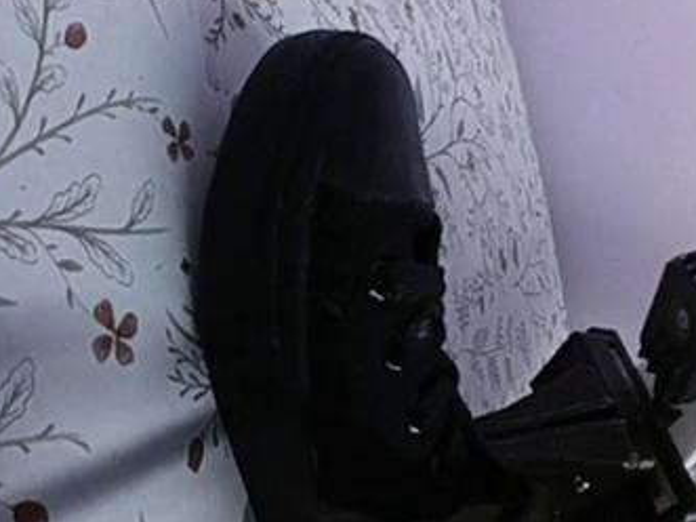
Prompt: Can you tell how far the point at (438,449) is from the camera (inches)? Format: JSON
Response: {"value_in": 6.8}

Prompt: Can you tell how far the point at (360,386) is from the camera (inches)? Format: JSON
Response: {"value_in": 6.2}

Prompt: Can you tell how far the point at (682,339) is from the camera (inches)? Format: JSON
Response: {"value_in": 9.3}

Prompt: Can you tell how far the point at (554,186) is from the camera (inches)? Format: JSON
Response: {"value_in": 29.7}

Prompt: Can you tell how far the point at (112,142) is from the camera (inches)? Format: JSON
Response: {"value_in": 5.8}

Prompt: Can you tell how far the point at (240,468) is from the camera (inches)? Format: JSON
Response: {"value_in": 6.7}

